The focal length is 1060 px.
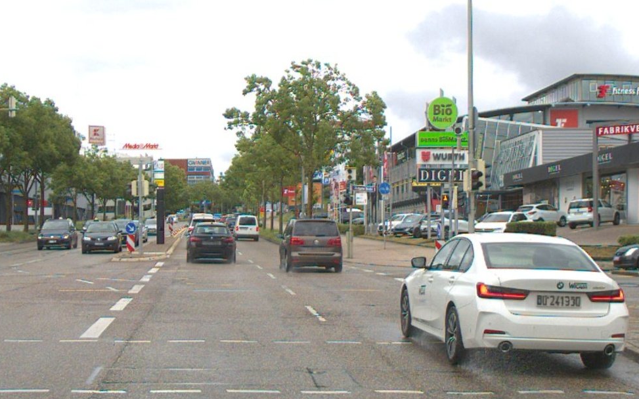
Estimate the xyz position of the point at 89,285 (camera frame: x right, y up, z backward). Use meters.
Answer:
(-5.23, -1.86, -23.83)

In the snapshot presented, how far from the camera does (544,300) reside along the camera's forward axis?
35.9 ft

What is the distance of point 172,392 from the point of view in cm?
917

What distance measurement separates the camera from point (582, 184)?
249ft

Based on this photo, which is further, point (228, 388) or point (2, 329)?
point (2, 329)

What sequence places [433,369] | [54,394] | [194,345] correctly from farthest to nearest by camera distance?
1. [194,345]
2. [433,369]
3. [54,394]

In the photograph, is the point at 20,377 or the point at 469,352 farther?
the point at 469,352

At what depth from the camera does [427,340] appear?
13540 millimetres

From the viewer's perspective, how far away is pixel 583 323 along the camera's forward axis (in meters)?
10.9

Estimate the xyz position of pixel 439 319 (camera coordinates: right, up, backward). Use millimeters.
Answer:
(1446, -1384, -12996)

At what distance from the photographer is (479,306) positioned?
36.9 ft

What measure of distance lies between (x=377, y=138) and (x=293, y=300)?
4046 centimetres

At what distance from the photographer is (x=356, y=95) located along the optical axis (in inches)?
2319

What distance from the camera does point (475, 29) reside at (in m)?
30.8

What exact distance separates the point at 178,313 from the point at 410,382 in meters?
7.75

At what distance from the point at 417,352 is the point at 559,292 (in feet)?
7.54

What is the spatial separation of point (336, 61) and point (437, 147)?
7.74 m

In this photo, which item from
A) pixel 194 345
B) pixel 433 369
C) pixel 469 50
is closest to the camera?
pixel 433 369

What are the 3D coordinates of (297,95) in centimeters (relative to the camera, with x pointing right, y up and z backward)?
(-124, 539, -5799)

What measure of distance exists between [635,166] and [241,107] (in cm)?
2481

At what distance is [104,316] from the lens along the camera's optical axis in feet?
53.6

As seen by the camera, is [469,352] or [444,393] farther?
[469,352]

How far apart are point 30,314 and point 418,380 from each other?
26.8 feet
